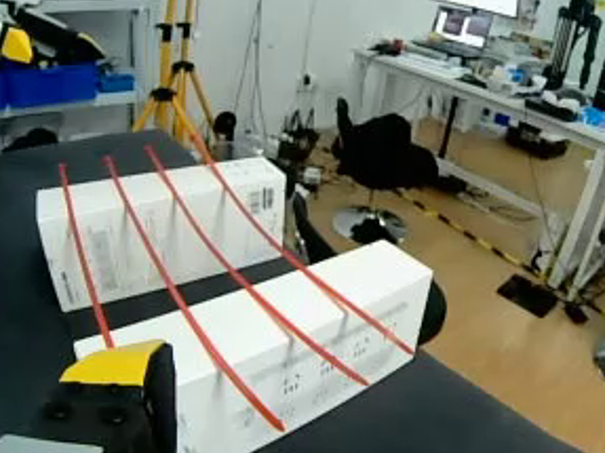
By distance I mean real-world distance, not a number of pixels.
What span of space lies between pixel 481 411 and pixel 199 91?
2203 millimetres

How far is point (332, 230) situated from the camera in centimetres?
214.6

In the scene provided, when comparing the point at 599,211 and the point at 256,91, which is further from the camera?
the point at 256,91

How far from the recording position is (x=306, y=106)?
314.3 centimetres

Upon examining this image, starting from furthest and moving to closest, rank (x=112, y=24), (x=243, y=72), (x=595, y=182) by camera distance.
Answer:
(x=243, y=72) > (x=112, y=24) > (x=595, y=182)

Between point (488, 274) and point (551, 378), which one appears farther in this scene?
point (488, 274)

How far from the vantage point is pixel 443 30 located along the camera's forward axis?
2.328 meters

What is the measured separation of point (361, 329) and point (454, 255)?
1.793 meters

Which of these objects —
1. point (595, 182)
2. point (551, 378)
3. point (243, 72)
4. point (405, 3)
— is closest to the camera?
point (551, 378)

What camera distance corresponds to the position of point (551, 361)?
1.382 m

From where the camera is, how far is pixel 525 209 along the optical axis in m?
2.203

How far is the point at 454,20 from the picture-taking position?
2285 mm

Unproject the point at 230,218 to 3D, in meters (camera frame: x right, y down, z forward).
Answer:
(-0.079, -0.008, 0.483)

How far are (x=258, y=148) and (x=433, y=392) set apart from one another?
205.6 cm

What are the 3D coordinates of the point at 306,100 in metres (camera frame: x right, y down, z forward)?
(0.013, -0.896, 3.108)

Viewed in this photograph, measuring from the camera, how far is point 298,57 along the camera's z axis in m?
2.905

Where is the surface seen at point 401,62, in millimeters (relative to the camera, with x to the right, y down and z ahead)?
(486, -837, 2114)

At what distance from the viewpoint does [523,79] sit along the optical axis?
1.743 meters

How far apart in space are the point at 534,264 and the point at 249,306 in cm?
195.6

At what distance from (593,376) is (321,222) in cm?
142.5

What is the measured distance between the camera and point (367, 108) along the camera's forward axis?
9.727 feet

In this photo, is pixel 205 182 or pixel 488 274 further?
pixel 488 274

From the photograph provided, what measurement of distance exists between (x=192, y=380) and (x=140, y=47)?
227.0 centimetres
